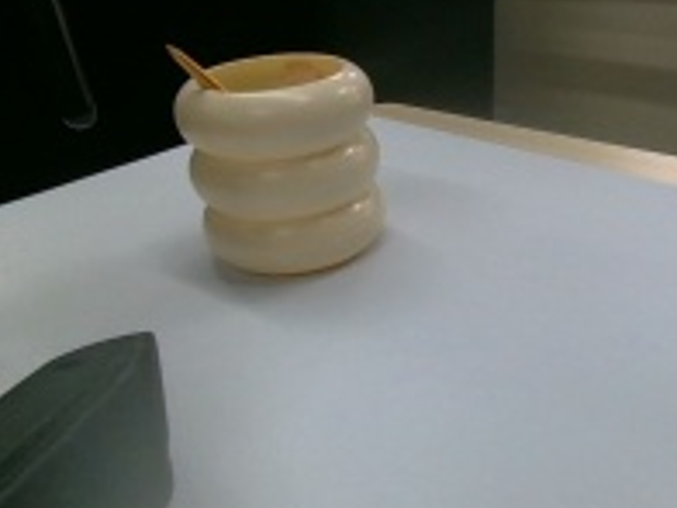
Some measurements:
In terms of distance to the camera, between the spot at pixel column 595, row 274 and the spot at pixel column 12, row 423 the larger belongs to the spot at pixel column 595, row 274.
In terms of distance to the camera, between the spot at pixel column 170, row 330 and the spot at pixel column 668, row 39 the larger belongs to the spot at pixel column 668, row 39.
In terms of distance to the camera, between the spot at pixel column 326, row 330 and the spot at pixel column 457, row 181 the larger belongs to the spot at pixel column 457, row 181.
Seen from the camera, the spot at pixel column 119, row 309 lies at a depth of 0.41 metres.
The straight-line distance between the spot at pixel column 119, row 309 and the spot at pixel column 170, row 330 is 0.04 metres.
